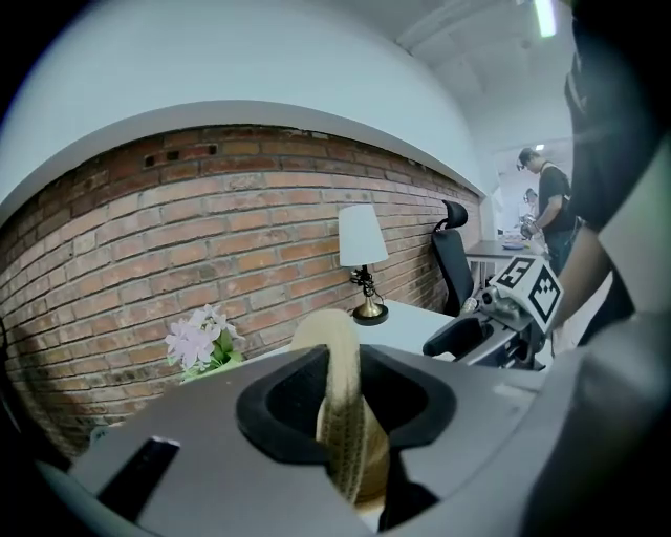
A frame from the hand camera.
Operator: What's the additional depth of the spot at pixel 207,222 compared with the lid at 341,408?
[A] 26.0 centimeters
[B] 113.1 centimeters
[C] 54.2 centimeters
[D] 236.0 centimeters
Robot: [A]
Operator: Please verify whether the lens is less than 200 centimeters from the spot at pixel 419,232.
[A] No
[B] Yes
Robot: [B]
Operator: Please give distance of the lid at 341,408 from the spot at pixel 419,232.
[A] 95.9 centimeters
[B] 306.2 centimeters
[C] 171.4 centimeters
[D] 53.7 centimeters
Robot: [A]
